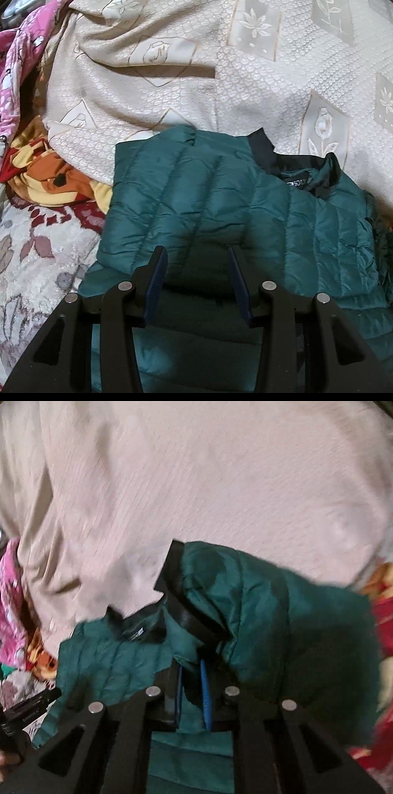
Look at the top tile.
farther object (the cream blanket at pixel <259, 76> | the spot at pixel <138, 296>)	the cream blanket at pixel <259, 76>
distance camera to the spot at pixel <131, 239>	0.18 meters
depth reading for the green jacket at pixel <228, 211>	0.20 meters
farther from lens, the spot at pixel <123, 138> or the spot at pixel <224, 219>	the spot at pixel <123, 138>
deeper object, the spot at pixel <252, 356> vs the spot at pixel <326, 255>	the spot at pixel <326, 255>
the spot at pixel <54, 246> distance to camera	0.20 meters
